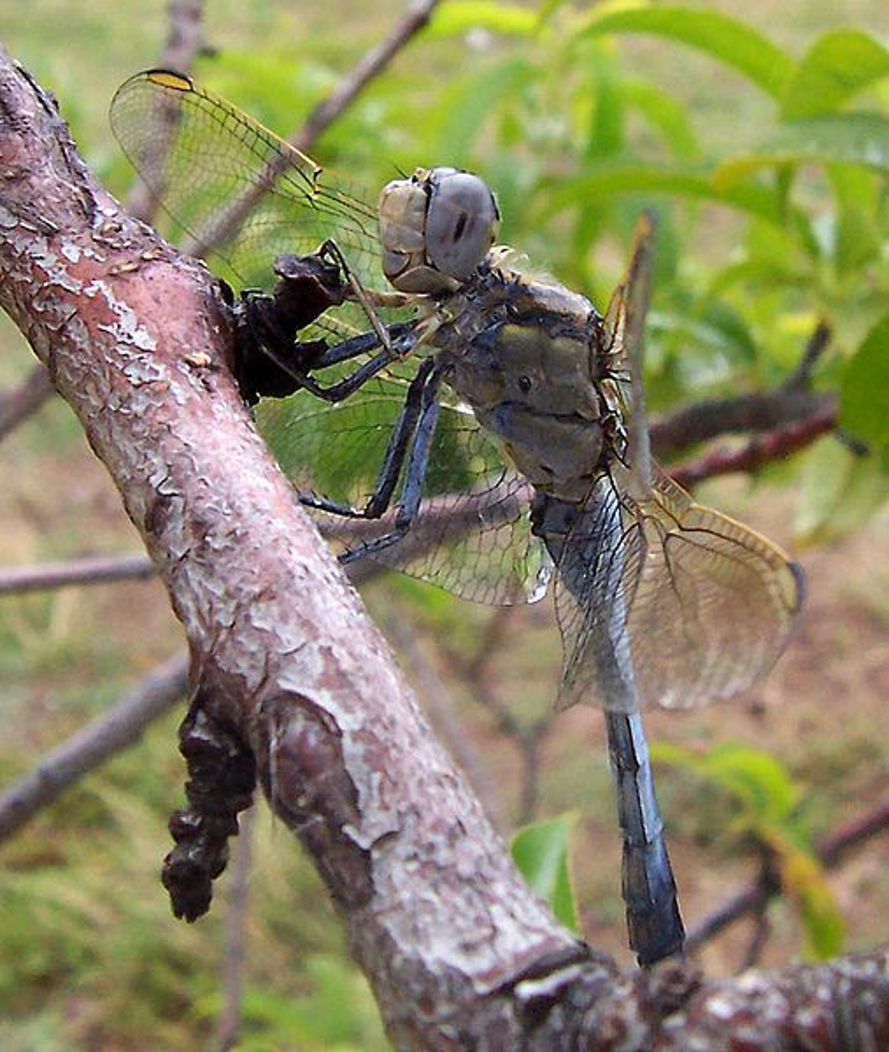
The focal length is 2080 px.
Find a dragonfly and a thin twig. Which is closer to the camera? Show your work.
Dragonfly: at (476, 428), depth ≈ 12.5 cm
Thin twig: at (235, 937), depth ≈ 15.7 cm
Compare the depths: 12.5 < 15.7
Closer: dragonfly
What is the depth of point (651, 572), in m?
0.122
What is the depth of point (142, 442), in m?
0.087
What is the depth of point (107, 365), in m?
0.089
